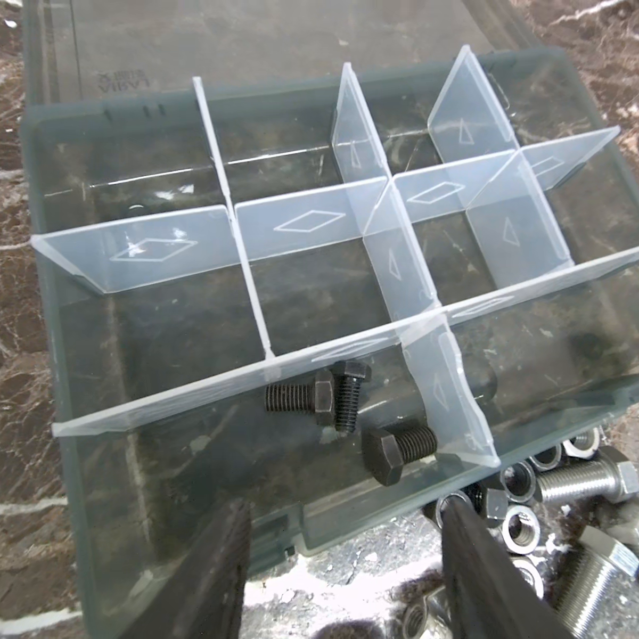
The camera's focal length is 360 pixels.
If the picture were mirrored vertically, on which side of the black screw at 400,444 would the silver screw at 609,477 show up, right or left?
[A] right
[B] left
A
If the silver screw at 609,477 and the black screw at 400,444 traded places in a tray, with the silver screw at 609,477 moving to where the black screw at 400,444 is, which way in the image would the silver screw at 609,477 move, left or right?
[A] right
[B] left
B
